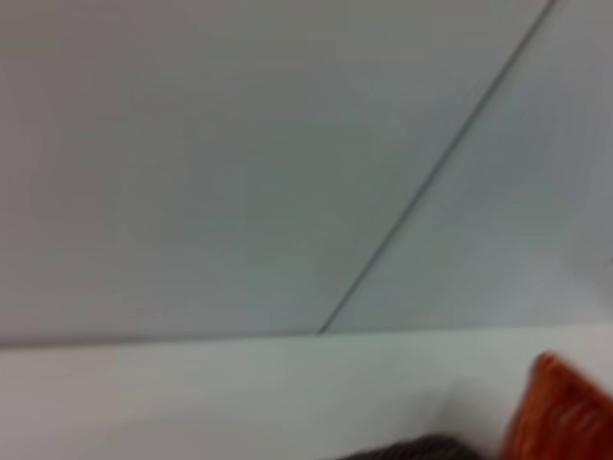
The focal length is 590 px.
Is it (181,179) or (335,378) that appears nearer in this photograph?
(181,179)

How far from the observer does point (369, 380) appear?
0.544m

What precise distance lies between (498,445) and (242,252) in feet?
1.087

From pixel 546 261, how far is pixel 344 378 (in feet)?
0.871

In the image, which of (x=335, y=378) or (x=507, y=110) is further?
(x=335, y=378)

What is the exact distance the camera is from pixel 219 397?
0.443m

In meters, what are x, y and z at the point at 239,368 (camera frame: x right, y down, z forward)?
(-0.054, 0.112, 0.474)

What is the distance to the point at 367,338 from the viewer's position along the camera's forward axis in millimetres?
589

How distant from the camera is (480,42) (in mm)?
362

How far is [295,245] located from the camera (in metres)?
0.428

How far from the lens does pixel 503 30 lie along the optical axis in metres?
0.363

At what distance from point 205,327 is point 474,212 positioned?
0.792ft

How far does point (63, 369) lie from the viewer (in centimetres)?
39.8

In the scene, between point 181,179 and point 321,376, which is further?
point 321,376

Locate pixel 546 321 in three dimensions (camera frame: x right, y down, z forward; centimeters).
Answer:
(31.2, 11.9, 77.4)

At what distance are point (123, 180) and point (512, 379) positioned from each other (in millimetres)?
515

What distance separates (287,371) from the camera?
1.638ft
